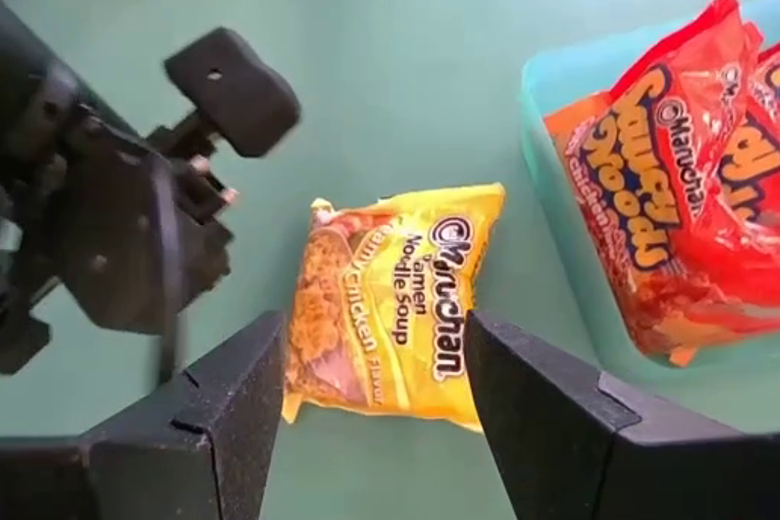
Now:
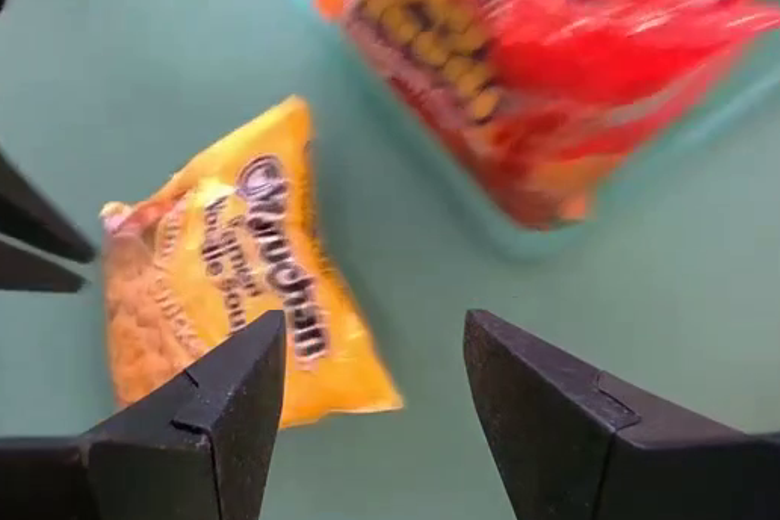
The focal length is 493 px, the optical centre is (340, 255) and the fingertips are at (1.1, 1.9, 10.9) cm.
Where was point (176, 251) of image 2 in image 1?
[372, 260]
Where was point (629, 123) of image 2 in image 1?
[759, 318]
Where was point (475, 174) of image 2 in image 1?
[618, 300]
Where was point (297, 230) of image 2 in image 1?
[465, 280]
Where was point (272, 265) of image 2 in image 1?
[440, 298]
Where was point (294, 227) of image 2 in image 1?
[464, 277]
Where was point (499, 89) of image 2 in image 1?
[666, 253]
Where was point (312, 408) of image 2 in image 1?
[431, 410]
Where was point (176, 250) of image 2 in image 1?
[372, 259]
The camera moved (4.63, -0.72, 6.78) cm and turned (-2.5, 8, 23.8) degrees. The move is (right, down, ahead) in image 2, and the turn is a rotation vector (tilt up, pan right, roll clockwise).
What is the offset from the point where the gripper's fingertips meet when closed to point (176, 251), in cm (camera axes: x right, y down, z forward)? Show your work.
In image 1: (372, 260)
Lens distortion: small
Corrected for the turn = (372, 260) rotated by (2.5, -8, -23.8) degrees = (300, 240)
Shift in x = 300 − 176 = 124 px
Pixels from centre = 300 − 340 = -40 px
Depth = (focal length × move right − pixels from centre × move ahead) ÷ shift = (493 × 4.63 − (-40) × 6.78) ÷ 124 = (2282.59 − (-271.2)) ÷ 124 = 2553.79 ÷ 124 = 20.6 cm
Right of the camera = (x − centre x) × depth ÷ focal length = (176 − 340) × 20.6 ÷ 493 = -6.9 cm
Down from the camera = (y − centre y) × depth ÷ focal length = (251 − 255) × 20.6 ÷ 493 = -0.2 cm
From the fingertips = (right, down, depth) − fingertips = (-6.9, -0.2, 20.6) − (1.1, 1.9, 10.9) = (-8.0, -2.1, 9.7) cm
Between the fingers? no
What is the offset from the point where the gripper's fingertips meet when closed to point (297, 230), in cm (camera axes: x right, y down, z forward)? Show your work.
In image 1: (465, 280)
Lens distortion: small
Corrected for the turn = (465, 280) rotated by (2.5, -8, -23.8) degrees = (391, 221)
Shift in x = 391 − 297 = 94 px
Pixels from centre = 391 − 340 = 51 px
Depth = (focal length × move right − pixels from centre × move ahead) ÷ shift = (493 × 4.63 − 51 × 6.78) ÷ 94 = (2282.59 − 345.78) ÷ 94 = 1936.81 ÷ 94 = 20.6 cm
Right of the camera = (x − centre x) × depth ÷ focal length = (297 − 340) × 20.6 ÷ 493 = -1.8 cm
Down from the camera = (y − centre y) × depth ÷ focal length = (230 − 255) × 20.6 ÷ 493 = -1.0 cm
From the fingertips = (right, down, depth) − fingertips = (-1.8, -1.0, 20.6) − (1.1, 1.9, 10.9) = (-2.9, -2.9, 9.7) cm
Between the fingers? no
